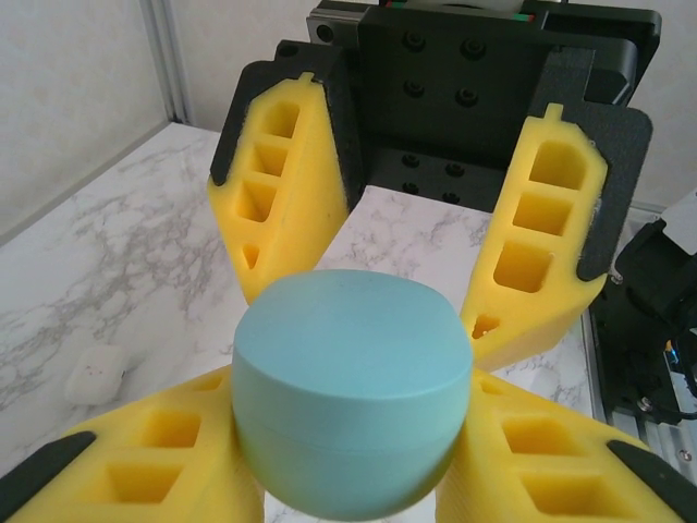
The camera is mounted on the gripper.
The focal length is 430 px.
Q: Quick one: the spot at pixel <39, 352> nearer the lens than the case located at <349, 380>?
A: nope
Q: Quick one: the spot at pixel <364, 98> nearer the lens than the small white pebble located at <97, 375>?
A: yep
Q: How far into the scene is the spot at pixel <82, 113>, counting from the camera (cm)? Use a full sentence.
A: The camera is separated from the spot at pixel <82, 113> by 63.2 cm.
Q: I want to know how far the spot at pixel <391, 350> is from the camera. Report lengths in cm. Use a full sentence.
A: The depth of the spot at pixel <391, 350> is 6.1 cm.
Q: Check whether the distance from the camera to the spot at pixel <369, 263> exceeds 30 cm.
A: yep
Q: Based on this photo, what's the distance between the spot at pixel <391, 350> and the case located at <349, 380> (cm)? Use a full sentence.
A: The distance from the spot at pixel <391, 350> to the case located at <349, 380> is 0.9 cm.
